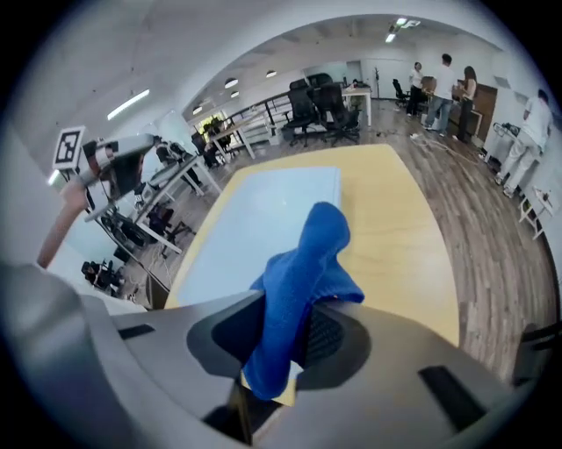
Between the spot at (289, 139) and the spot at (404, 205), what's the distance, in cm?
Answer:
306.4 cm.
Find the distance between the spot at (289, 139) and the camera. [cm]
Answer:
262.9 cm.
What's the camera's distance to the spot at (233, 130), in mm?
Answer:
2058 mm.
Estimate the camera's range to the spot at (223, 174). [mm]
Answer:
2723 mm.
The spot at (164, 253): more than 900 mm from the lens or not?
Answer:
Yes.
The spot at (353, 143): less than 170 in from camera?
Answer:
Yes.
